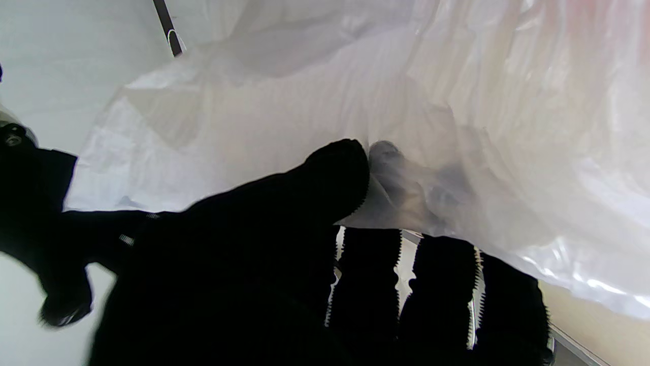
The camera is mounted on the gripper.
Estimate the camera's range to the point at (55, 91). Roughly is fine. Write numbers in words.

Eighty-four centimetres

What's the camera depth reading for the point at (126, 70)? Roughly is fine. Write numbers in words.

Ninety-five centimetres

please estimate depth for the point at (33, 263)
Roughly is fine. Write numbers in words.

Eighteen centimetres

Give the depth of the point at (21, 211) relative to the camera. Roughly is fine. Write numbers in words.

Nineteen centimetres

is the camera less than 10 centimetres away from the point at (41, 247)
True or false?

False

Depth estimate for the point at (108, 56), please. Roughly is fine. Write numbers in words.

Ninety-one centimetres

what is distance between the point at (33, 263) and the point at (78, 58)
Roughly is fine. Write numbers in words.

One hundred one centimetres

